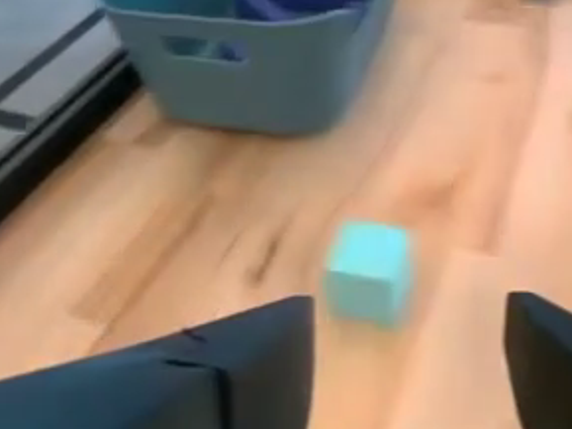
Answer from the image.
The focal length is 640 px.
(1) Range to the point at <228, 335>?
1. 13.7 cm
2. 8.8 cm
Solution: 2
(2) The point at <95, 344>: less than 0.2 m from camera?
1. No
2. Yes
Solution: 1
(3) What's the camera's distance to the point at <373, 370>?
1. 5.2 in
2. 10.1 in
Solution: 2
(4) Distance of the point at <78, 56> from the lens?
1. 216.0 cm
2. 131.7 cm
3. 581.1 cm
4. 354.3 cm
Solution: 1
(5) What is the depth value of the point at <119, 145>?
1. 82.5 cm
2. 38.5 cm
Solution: 2
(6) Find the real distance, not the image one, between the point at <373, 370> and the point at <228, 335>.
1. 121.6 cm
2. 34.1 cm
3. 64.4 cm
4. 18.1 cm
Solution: 4
